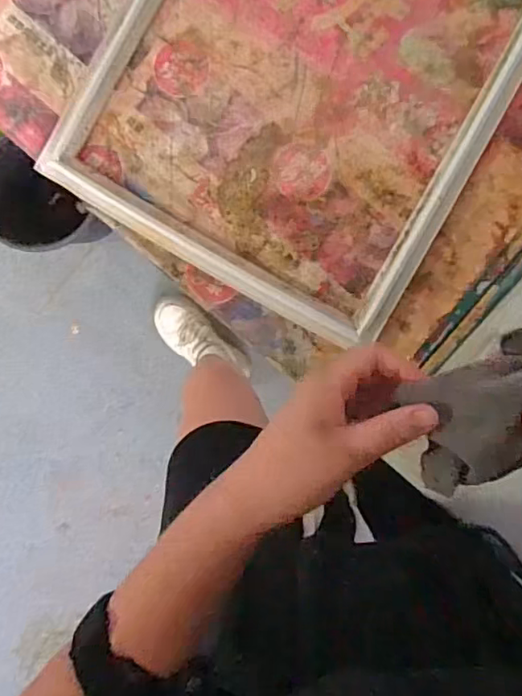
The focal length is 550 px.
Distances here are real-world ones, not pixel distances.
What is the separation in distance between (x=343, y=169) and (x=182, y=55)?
18.2cm

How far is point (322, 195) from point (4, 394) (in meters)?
1.23

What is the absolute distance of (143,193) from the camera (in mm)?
507

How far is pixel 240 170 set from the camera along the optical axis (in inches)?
19.40

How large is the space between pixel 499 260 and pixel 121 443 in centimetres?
110.0

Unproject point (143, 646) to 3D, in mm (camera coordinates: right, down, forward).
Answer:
(-56, 143, 312)

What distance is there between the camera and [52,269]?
1364mm

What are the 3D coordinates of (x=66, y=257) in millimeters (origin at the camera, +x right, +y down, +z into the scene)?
(-461, -227, 1350)

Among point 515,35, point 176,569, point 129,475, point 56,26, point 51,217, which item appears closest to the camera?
point 176,569

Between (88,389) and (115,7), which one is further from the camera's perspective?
(88,389)

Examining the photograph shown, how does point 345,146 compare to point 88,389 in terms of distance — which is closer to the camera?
point 345,146

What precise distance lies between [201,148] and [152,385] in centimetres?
93.0

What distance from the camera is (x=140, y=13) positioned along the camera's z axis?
474 mm

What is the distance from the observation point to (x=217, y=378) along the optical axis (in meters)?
0.81

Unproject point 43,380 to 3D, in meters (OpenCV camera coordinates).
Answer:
(-0.528, 0.063, 1.446)

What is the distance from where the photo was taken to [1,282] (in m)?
1.39

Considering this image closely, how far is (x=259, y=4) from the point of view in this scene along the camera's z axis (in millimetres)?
461

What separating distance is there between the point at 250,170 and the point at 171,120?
3.42 inches

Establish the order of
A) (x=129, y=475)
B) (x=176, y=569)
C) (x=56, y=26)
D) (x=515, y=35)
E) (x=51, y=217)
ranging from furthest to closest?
(x=129, y=475) → (x=51, y=217) → (x=56, y=26) → (x=515, y=35) → (x=176, y=569)

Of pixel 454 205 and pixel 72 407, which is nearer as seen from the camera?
pixel 454 205

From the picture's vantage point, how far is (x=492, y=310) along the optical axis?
0.49m

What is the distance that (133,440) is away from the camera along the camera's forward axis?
4.553 feet

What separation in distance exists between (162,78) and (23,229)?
674 millimetres
